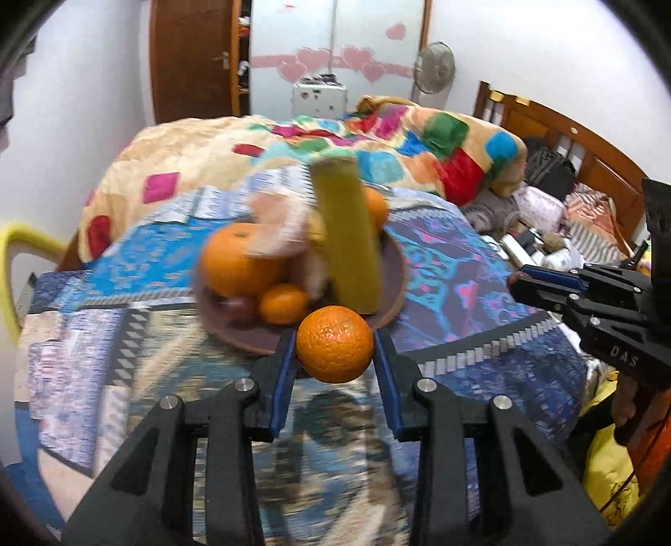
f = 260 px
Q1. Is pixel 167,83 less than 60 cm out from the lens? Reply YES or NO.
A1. NO.

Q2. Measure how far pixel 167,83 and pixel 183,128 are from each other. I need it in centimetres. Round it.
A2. 203 cm or so.

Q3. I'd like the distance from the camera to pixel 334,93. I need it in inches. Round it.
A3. 55 in.

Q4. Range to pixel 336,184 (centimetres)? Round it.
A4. It's roughly 15 cm from the lens.

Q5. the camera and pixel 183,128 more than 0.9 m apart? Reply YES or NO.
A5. NO.

